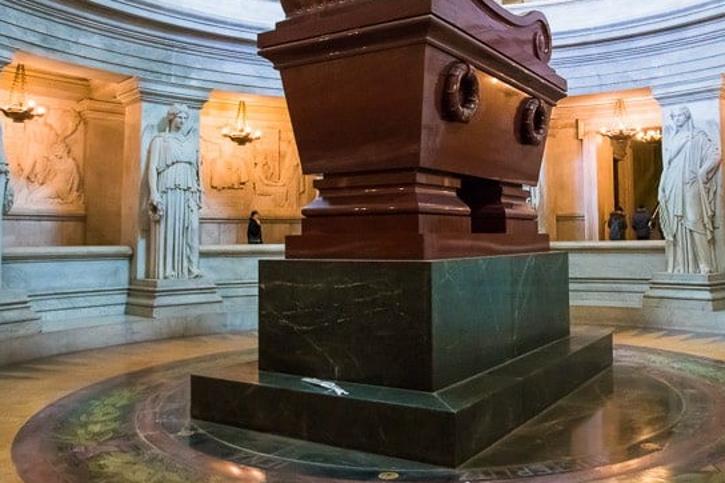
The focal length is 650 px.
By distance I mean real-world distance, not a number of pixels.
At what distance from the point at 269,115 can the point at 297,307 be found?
7317 mm

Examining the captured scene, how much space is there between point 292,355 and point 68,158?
7.30 metres

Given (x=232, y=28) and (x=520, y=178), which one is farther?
(x=232, y=28)

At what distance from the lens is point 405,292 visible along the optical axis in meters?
2.72

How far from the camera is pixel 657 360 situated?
4.56 metres

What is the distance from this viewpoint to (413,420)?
8.38 ft

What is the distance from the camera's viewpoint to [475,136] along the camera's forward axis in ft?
10.7

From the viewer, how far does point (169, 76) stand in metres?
8.02

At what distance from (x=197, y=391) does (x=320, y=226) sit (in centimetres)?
99

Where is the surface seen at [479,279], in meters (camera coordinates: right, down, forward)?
(0.55, 0.17, 2.98)

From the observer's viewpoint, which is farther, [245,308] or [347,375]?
[245,308]

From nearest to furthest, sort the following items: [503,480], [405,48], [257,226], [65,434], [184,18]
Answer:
[503,480] < [405,48] < [65,434] < [184,18] < [257,226]

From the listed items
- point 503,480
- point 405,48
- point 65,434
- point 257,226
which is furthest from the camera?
point 257,226

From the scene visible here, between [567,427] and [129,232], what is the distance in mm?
6204

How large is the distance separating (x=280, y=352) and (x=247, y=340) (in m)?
3.57

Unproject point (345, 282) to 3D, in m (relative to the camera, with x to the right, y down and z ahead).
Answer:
(-0.06, 0.17, 2.90)

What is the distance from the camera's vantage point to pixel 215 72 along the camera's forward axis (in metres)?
8.40

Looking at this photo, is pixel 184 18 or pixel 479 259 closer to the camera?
pixel 479 259

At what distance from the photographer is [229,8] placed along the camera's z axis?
28.1 ft

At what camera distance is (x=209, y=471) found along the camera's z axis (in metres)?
2.63

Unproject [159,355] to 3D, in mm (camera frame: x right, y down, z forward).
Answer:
(-1694, 952, 5877)

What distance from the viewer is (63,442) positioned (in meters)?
3.28

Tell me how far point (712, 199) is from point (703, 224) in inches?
13.3
